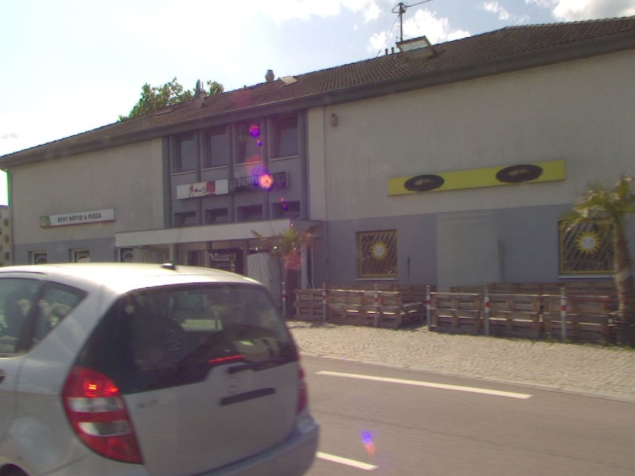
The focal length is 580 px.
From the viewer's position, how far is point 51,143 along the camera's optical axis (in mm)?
27741

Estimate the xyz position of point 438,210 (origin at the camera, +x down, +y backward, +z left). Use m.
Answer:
(-0.77, -17.26, -3.55)

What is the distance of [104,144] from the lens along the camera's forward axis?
2417cm

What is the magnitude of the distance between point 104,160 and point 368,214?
12661 millimetres

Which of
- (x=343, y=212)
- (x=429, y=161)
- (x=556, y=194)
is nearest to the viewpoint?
(x=556, y=194)

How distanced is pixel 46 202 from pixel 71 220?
2.13 meters

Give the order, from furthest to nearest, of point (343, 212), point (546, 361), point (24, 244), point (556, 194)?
point (24, 244) → point (343, 212) → point (556, 194) → point (546, 361)

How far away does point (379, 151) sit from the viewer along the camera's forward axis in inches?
720

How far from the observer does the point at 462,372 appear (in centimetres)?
895

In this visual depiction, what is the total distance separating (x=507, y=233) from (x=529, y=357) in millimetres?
7089

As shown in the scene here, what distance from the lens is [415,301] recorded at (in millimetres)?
17046

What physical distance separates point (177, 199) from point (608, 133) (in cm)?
1495

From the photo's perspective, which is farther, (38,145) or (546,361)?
(38,145)

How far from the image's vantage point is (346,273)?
736 inches

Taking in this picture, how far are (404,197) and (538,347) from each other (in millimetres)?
8008

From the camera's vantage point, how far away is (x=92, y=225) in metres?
25.0

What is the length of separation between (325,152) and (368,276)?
4.16m

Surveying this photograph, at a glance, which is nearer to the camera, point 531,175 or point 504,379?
point 504,379

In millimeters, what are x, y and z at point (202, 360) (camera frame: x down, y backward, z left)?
(851, -4150, 835)

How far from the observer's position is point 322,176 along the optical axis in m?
19.2

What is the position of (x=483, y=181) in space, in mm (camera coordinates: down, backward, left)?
(-1508, -16491, -4657)

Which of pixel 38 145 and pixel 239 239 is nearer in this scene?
pixel 239 239

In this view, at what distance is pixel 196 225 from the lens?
73.2 ft
